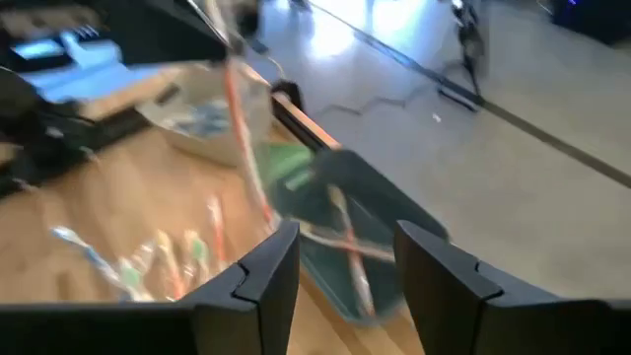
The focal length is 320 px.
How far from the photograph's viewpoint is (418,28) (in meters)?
2.364

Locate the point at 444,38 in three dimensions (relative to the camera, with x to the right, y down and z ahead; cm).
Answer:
(86.4, -97.6, 223.4)

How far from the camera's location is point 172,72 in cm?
72.8

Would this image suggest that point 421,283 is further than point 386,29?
No

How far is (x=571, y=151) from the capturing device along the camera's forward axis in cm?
152.8

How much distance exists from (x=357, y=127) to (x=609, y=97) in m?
1.394

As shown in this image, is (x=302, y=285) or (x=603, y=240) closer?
(x=302, y=285)

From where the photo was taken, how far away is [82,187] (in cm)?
53.2

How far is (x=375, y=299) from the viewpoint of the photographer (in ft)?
1.193

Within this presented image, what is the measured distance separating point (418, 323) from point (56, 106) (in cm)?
77.6

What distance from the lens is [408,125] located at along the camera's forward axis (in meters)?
1.732

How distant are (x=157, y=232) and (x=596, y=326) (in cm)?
50.6

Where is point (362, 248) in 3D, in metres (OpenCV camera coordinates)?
(0.050, 0.087, 0.388)

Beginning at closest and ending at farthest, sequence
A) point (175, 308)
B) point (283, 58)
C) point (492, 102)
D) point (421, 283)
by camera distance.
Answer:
point (175, 308)
point (421, 283)
point (492, 102)
point (283, 58)

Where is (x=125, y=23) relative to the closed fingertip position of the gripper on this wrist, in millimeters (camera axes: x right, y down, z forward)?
(-129, -112, 82)

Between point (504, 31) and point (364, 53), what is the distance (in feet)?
3.299

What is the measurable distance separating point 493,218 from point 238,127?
1.395 metres

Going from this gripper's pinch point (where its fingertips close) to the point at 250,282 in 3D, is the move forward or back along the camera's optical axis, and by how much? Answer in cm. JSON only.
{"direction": "back", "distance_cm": 4.5}

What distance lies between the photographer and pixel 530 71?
6.338 ft

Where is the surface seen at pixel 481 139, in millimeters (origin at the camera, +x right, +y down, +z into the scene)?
(818, -193, 1622)

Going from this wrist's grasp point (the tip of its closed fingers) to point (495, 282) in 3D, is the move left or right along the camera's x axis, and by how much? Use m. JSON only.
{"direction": "right", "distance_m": 0.024}

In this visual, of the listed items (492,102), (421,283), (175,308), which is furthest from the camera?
(492,102)

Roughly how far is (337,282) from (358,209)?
0.105 m

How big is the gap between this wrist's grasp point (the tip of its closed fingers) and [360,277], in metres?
0.286

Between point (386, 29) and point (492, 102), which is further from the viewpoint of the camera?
point (386, 29)

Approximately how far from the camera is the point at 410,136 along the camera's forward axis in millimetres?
1678

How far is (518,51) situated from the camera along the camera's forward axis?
2065mm
